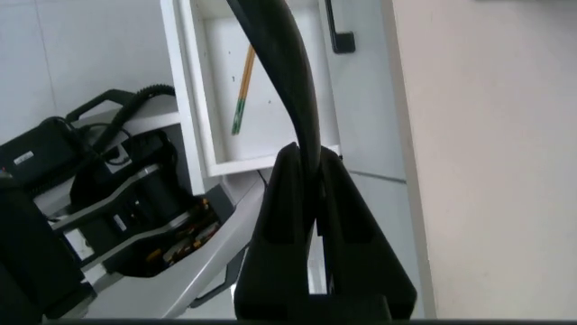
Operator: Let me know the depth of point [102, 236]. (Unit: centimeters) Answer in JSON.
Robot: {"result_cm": 68.8}
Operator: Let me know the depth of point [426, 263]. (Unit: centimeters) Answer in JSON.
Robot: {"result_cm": 19.3}
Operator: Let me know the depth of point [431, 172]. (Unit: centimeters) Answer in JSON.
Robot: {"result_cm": 18.8}
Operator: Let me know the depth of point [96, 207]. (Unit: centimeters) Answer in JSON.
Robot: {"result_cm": 65.1}
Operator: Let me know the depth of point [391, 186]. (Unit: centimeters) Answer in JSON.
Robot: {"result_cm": 27.3}
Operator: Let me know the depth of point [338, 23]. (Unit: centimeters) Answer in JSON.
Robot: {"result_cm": 34.1}
